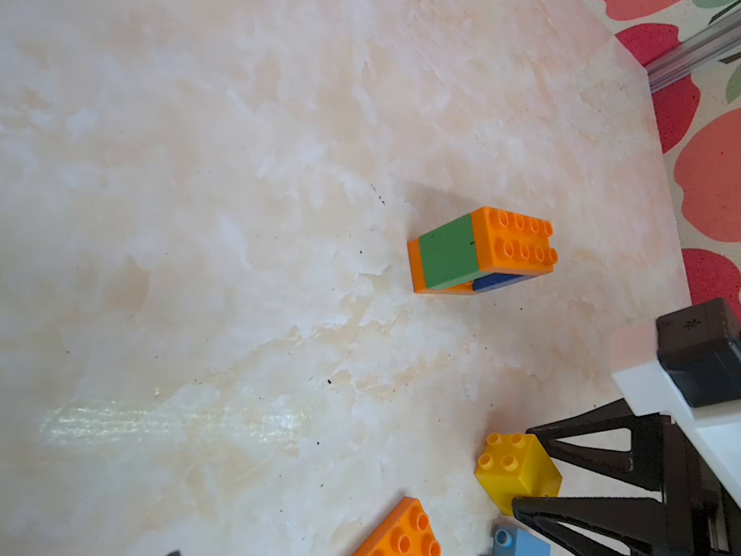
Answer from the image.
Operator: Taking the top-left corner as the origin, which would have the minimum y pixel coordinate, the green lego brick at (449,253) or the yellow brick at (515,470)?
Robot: the green lego brick
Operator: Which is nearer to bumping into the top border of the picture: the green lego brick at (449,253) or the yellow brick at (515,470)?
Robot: the green lego brick
